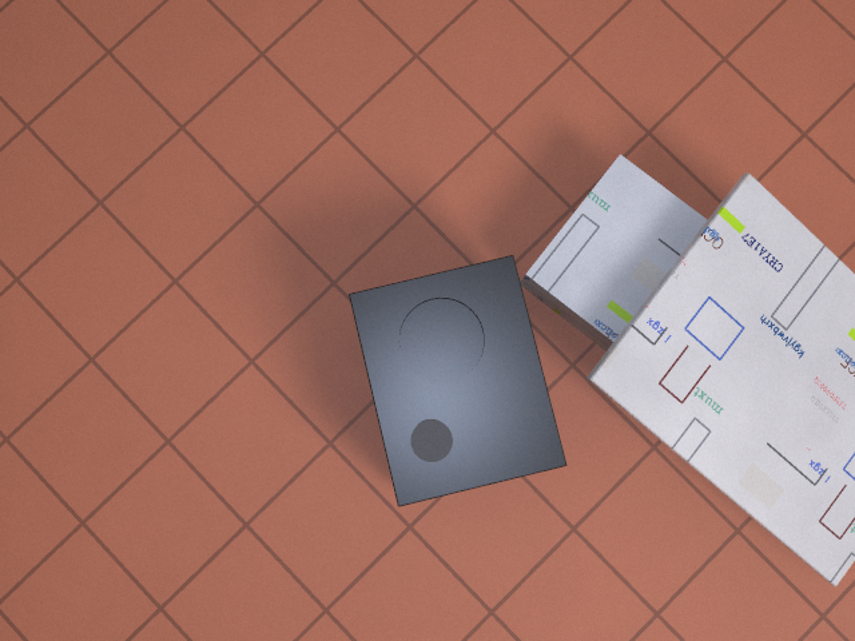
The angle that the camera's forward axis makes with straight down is 6 deg.
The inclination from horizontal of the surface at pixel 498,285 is 0 deg.
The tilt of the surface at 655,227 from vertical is 90 deg.
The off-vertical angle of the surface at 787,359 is 75 deg.
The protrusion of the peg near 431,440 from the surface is 1.1 inches.
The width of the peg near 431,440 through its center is 0.5 inches.
